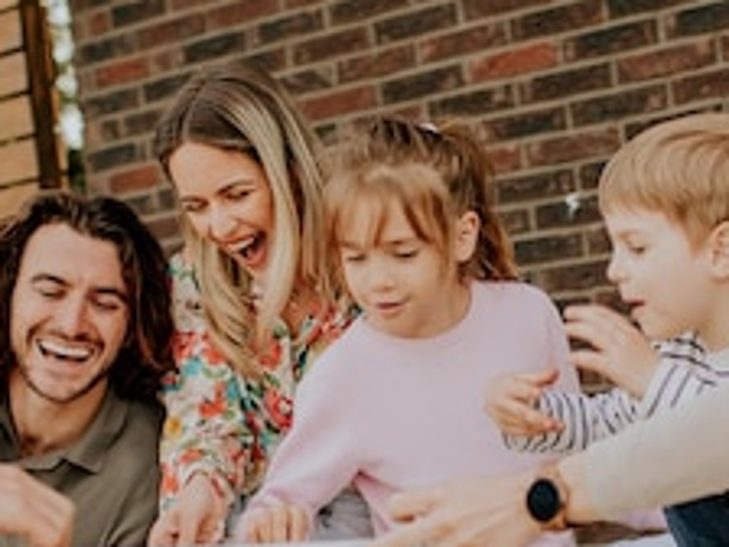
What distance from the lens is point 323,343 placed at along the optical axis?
10.5 ft

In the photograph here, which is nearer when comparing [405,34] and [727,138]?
[727,138]

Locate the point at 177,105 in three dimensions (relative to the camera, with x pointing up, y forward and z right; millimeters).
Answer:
(288, 3324, -321)

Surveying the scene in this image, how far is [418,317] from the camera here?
288 centimetres

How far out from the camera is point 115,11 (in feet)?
18.6

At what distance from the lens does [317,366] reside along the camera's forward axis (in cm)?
291

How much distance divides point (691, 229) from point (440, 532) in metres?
0.61

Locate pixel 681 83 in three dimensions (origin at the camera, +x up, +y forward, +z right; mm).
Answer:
(453, 4497, 755)

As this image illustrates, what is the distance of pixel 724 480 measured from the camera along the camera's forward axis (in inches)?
74.5

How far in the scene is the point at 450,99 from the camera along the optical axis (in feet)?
16.1

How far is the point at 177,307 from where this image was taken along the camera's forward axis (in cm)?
341

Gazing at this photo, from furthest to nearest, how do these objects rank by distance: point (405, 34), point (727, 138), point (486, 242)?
point (405, 34), point (486, 242), point (727, 138)

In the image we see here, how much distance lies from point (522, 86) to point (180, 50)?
117 cm

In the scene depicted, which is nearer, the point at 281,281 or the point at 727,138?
the point at 727,138

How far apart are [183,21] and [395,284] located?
281 centimetres

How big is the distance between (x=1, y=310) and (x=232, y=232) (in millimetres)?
477

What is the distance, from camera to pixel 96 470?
3328 mm

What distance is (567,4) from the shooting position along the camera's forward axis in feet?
15.4

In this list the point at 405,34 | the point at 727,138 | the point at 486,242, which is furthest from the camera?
the point at 405,34

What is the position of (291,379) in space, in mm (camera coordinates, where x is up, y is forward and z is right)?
(-179, 3206, -123)

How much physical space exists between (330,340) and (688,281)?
0.84m

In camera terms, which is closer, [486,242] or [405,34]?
[486,242]

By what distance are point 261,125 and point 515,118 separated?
1.70m
